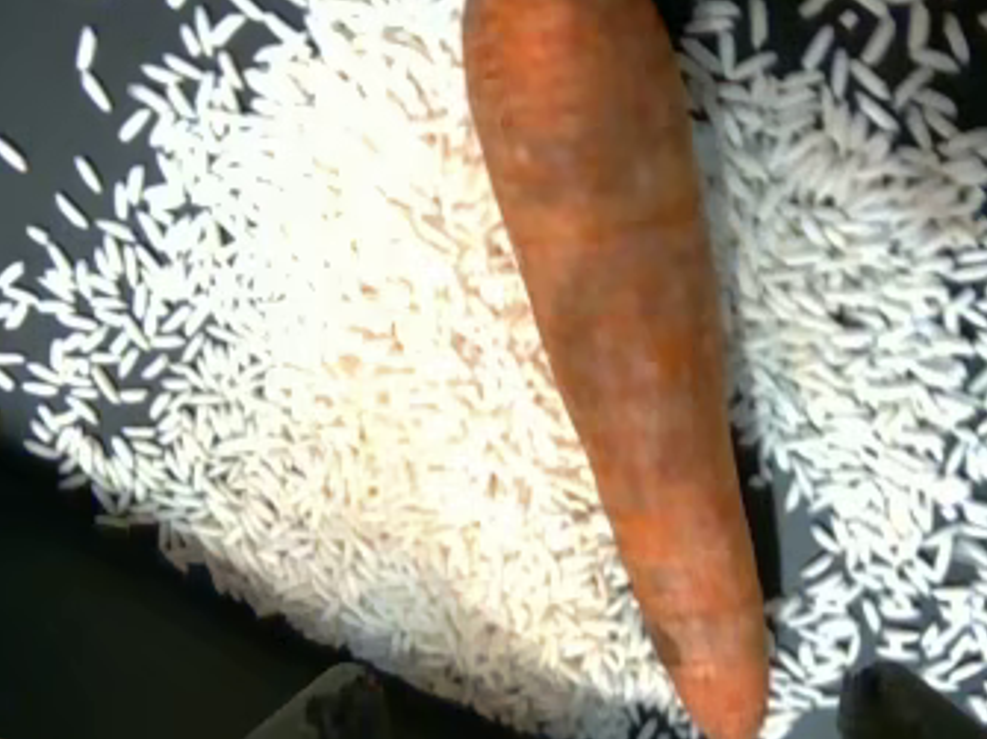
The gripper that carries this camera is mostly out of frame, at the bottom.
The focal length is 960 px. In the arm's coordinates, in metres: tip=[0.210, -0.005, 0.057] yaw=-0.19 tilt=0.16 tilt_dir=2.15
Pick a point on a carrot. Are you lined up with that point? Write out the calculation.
Carrot: at (575, 89)
Going straight down, the gripper lands at: (635, 505)
Offset right in the picture ≈ -0.007 m
Offset up in the picture ≈ 0.058 m
Picture right, in the arm's axes = (cos(yaw), sin(yaw)) = (cos(-0.19), sin(-0.19)) = (0.982, -0.189)
Picture up, in the arm's axes = (-sin(yaw), cos(yaw)) = (0.189, 0.982)
Move = offset right × picture right + offset up × picture up = -0.007 × (0.982, -0.189) + 0.058 × (0.189, 0.982) = (0.004, 0.058) m
Target = tip + move = (0.210, -0.005) + (0.004, 0.058) = (0.214, 0.053) m
Distance to move = √(0.004² + 0.058²) = 0.058 m
Lined up (within 0.02 m)? 0.058 ≥ 0.02, so no
